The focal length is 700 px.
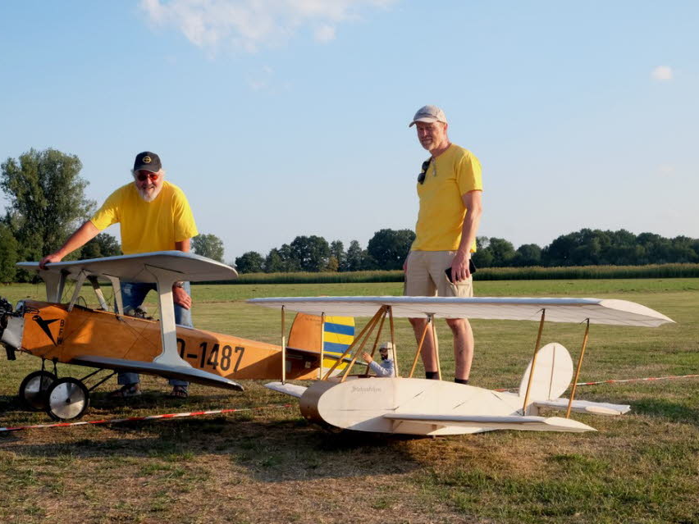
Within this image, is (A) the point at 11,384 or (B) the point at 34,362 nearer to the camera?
(A) the point at 11,384

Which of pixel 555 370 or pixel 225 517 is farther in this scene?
pixel 555 370

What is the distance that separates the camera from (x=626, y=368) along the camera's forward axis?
30.3ft

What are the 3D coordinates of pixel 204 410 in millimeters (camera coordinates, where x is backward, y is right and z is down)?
(-6645, -1385, 1420)

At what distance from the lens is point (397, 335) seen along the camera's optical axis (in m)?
15.0

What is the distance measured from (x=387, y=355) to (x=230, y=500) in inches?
90.3

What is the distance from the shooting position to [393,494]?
3.84 metres

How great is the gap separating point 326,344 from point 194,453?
2573mm

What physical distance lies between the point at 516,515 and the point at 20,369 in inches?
309

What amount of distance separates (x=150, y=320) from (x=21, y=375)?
349 cm

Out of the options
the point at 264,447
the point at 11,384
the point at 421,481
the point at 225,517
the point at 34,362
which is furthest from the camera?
the point at 34,362

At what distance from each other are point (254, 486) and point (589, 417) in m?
3.30

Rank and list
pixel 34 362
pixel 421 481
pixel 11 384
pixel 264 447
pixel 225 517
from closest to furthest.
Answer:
pixel 225 517, pixel 421 481, pixel 264 447, pixel 11 384, pixel 34 362

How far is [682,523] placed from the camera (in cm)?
328

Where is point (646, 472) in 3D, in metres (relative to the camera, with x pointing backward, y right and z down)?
(-4.15, 1.76, 1.24)

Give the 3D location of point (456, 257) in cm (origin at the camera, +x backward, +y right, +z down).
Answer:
(-553, 85, -3)

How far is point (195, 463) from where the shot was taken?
4.51 m

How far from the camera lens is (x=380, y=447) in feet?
16.4

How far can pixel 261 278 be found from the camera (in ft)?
228

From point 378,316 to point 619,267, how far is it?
60538 mm

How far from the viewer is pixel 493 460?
180 inches

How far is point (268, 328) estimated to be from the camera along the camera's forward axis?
16.7 metres

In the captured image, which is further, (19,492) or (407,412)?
(407,412)
